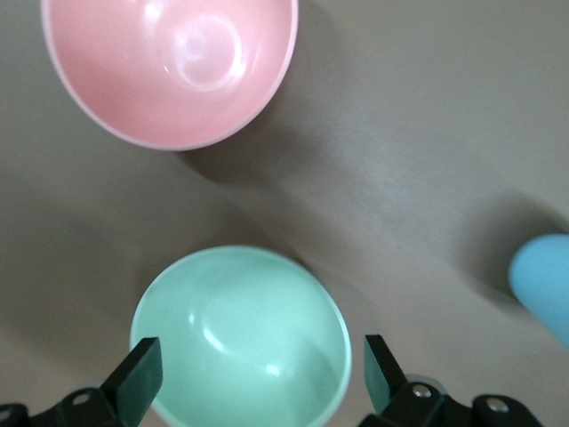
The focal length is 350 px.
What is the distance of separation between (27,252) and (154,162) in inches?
4.92

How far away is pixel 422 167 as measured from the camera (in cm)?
23.0

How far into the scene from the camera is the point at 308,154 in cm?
23.4

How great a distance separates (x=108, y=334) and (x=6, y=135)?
16.2cm

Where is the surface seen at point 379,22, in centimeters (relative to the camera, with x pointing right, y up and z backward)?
(5.9, 12.2, -21.6)

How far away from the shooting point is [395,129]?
22.8 centimetres

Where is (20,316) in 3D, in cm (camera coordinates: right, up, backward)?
(-21.0, -8.0, -26.9)

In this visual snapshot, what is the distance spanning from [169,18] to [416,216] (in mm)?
206

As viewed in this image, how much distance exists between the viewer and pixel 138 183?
0.244 meters

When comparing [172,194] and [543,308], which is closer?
[543,308]

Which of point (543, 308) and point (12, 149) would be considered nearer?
point (543, 308)

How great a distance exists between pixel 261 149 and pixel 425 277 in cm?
14.5

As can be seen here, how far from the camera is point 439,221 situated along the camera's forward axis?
0.773ft

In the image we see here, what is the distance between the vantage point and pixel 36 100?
0.238 meters

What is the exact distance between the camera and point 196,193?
9.54 inches

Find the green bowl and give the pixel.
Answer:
[241, 342]

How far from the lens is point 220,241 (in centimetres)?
24.8
